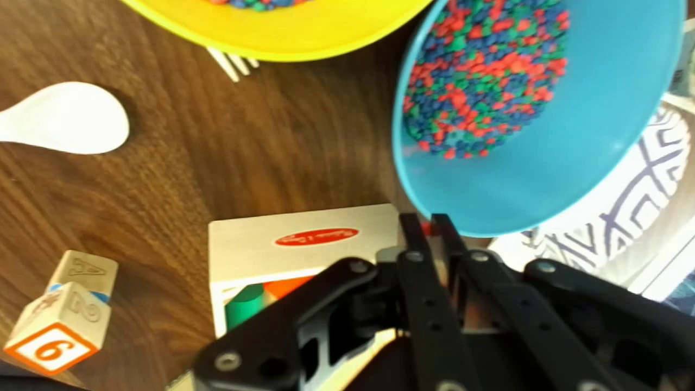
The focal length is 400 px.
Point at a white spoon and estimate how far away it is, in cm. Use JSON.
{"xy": [71, 118], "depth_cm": 20.0}
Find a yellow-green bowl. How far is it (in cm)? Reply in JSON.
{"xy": [315, 30], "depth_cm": 17.4}
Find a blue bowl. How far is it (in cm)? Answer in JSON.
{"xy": [503, 191], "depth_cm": 28.7}
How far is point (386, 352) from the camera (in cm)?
8.9
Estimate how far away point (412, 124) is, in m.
0.259
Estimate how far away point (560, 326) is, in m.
0.088
